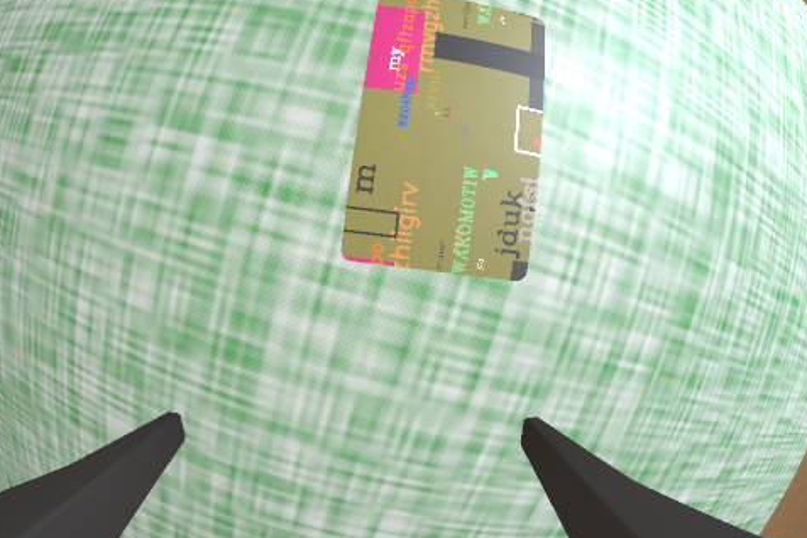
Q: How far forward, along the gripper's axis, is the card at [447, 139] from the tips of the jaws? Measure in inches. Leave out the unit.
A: 0.5
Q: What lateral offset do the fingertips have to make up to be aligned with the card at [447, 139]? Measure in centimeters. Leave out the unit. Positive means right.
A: +2.9
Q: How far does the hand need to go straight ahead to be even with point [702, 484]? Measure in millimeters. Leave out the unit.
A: 9
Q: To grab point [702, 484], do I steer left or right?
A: right
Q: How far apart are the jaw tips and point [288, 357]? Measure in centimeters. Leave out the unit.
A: 2.9
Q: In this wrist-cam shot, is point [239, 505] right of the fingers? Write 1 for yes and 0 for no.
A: 0
